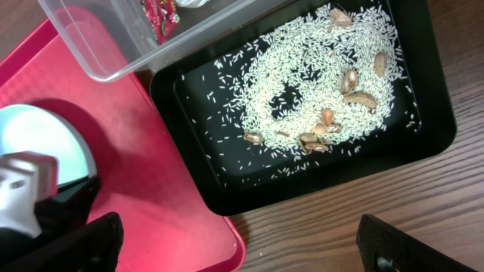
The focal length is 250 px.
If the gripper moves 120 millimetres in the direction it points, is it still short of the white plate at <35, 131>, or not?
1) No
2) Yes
2)
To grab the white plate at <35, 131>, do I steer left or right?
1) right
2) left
2)
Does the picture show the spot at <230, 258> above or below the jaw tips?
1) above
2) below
2)
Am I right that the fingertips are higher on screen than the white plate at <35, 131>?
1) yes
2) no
2)
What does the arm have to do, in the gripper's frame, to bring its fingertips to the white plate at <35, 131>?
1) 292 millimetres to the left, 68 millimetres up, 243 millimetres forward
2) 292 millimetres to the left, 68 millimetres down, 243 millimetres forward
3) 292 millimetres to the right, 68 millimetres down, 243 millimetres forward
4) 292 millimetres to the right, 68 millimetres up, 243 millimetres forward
2)
